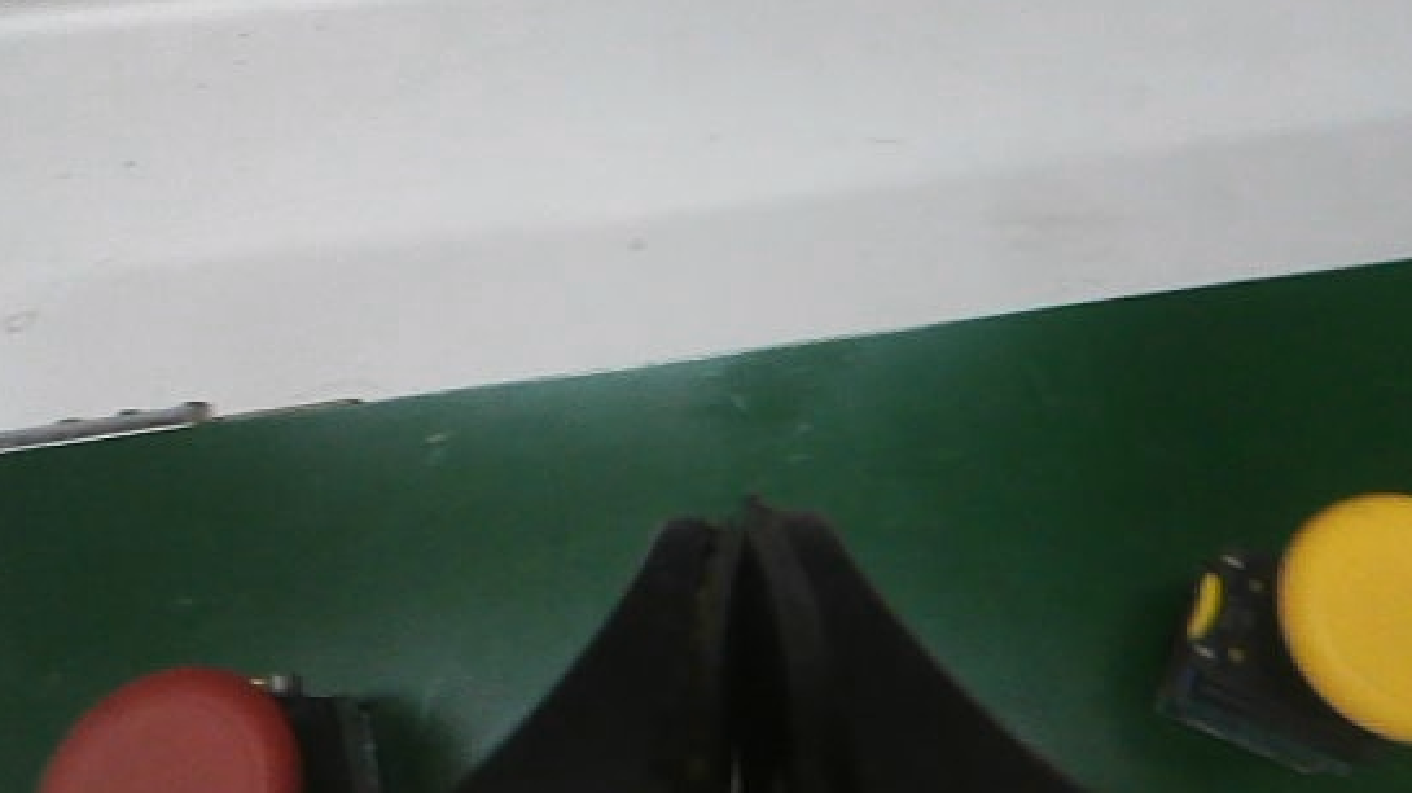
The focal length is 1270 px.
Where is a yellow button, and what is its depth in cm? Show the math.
Location: (1408, 612)
Opposite edges: (1409, 498), (1409, 742)
Size in pixels = 742 - 498 = 244 px
True size ≈ 3.9 cm
Depth = focal length * true size / size in pixels = 1270 * 3.9 / 244 = 20.3 cm
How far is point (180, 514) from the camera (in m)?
0.28
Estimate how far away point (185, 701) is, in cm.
19.8
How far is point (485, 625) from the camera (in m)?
0.27
